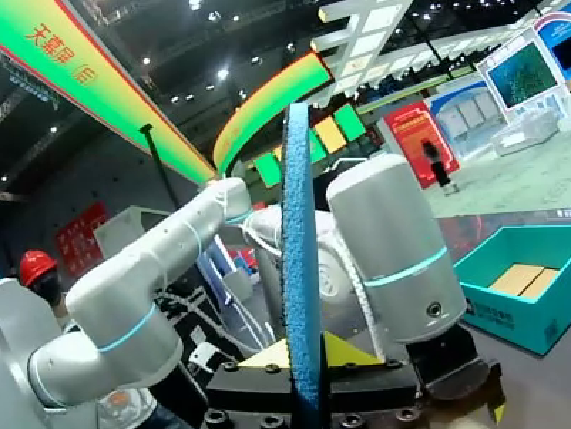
What is the direct line distance between the surface at <191, 42> and the surface at <500, 0>? Round it. -> ~9.5 m
What is the direct line distance between the surface at <138, 121> and the surface at <239, 23>? Round it. -> ~3.3 m
What is the direct line distance between the surface at <524, 7> and the surface at <356, 254>? Round it. -> ~11.4 m
Tell me the distance between the camera and the surface at <138, 121>. Round it. -> ~6.4 m
Along the viewing direction, how far away is the surface at <500, 0>? Round it. -> ~6.0 m
From where this photo was taken, how far away is the surface at <523, 70>? Round it. -> ~4.6 m
